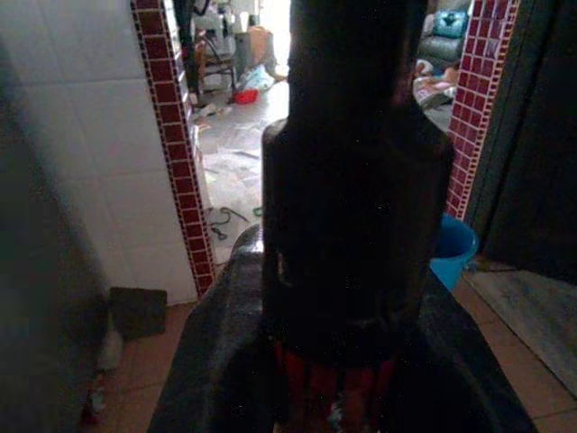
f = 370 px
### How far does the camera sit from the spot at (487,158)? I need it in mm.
Approximately 1162 mm.

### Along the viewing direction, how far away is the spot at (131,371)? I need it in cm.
It's 101.8 cm away.

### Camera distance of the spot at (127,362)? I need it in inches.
Roughly 41.1 in.

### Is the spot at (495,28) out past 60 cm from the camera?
Yes

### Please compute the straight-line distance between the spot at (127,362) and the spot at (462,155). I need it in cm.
Approximately 121.9 cm.

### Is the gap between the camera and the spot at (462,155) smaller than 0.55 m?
No

